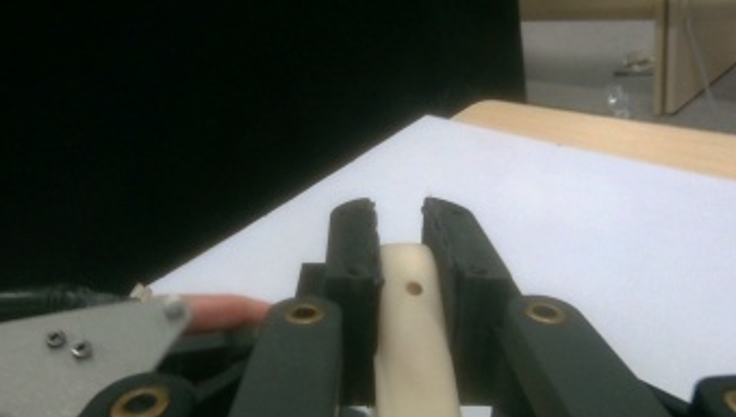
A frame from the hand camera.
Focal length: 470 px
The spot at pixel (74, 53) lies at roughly 0.754 m from the camera.
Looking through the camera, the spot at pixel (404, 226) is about 0.427 m away.
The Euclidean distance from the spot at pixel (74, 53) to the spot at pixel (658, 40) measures 1.645 m.
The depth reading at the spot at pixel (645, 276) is 0.308 m.
